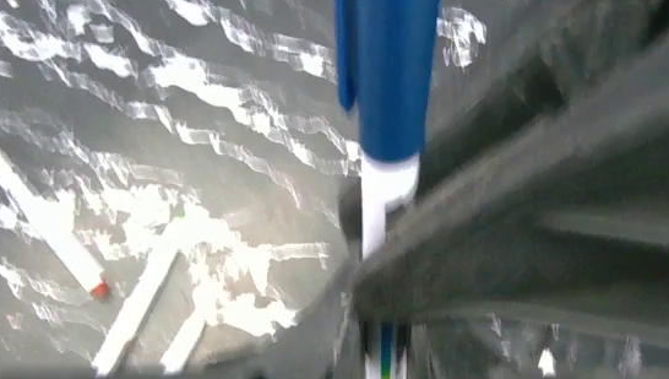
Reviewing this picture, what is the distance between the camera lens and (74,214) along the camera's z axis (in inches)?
13.98

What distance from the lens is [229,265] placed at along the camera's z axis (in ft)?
1.17

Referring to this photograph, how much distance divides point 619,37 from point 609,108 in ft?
0.11

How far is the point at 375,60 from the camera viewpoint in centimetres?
7.3

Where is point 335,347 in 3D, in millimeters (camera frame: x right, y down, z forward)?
(0, 26, 86)

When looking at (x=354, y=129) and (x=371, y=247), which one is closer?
(x=371, y=247)

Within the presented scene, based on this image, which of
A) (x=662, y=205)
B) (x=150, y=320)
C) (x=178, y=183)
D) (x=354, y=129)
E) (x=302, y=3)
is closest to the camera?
(x=662, y=205)

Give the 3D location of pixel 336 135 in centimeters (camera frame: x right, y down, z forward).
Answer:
(0.3, -4.0, 40.2)

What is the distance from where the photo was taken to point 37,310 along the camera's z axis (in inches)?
13.02

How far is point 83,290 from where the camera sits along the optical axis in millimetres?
339

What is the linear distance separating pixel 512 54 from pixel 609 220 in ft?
0.13

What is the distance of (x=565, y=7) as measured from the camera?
0.10m

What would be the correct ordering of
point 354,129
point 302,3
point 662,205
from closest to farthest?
point 662,205
point 354,129
point 302,3

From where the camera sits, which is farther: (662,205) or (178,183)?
(178,183)

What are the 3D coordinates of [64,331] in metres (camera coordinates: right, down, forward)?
(-0.159, 0.085, 0.328)

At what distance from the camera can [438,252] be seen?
0.273ft

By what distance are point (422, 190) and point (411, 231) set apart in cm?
2.4

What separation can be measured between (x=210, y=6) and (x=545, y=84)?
1.229 feet

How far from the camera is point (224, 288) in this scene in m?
0.35

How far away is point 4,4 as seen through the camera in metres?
0.40

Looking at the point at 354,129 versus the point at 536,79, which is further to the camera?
the point at 354,129

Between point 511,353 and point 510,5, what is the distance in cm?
31.0

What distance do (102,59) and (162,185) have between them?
0.348 ft
